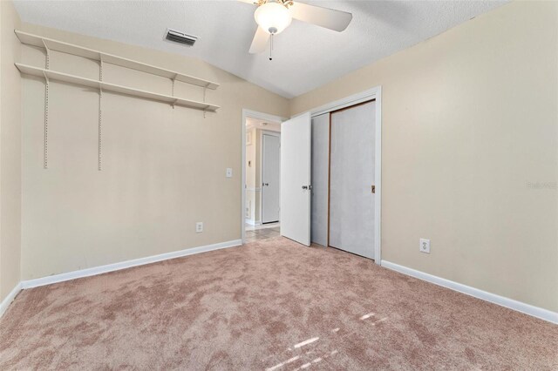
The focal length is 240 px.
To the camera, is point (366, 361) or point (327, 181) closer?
point (366, 361)

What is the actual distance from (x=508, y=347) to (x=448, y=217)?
1035 mm

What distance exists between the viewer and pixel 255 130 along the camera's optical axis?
523cm

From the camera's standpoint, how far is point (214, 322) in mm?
1621

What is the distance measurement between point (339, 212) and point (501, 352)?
6.85ft

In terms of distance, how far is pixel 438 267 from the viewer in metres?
2.23

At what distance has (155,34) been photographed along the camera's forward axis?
251 cm

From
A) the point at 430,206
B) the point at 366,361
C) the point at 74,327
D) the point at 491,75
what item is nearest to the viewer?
the point at 366,361

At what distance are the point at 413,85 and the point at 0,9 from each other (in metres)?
3.46

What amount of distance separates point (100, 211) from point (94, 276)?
65 cm

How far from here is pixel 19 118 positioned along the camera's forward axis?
80.7 inches

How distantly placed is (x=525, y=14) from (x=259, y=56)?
7.75ft

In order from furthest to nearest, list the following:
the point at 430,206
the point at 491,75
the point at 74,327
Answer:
the point at 430,206 → the point at 491,75 → the point at 74,327

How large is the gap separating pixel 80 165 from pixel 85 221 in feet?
1.88

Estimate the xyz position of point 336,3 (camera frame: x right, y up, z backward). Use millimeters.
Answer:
(477, 1494, -1961)

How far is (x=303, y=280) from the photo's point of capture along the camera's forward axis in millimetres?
2309

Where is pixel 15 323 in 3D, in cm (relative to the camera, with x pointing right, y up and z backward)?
(-176, -92, -159)

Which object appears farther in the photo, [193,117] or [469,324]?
[193,117]

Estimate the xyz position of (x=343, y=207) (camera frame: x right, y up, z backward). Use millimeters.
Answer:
(883, -302, -3244)

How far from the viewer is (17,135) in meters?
2.02

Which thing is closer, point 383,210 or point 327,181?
point 383,210

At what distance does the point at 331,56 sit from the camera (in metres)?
2.72

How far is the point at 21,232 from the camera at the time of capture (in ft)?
6.91
